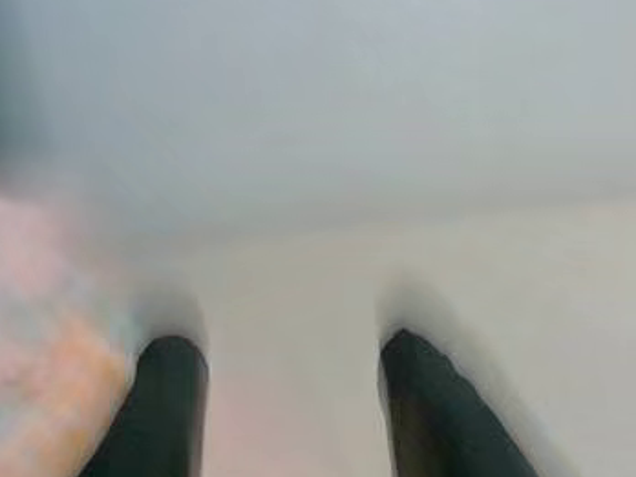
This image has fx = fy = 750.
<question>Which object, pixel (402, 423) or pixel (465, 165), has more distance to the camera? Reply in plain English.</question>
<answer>Of pixel (402, 423) and pixel (465, 165), the more remote from the camera is pixel (465, 165).</answer>
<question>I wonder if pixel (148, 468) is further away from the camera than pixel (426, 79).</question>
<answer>no</answer>
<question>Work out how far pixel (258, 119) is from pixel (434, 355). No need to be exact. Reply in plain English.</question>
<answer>The Euclidean distance from pixel (258, 119) to pixel (434, 355) measures 74 centimetres.</answer>
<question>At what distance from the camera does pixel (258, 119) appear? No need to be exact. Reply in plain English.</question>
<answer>Looking through the camera, pixel (258, 119) is about 82 centimetres away.</answer>
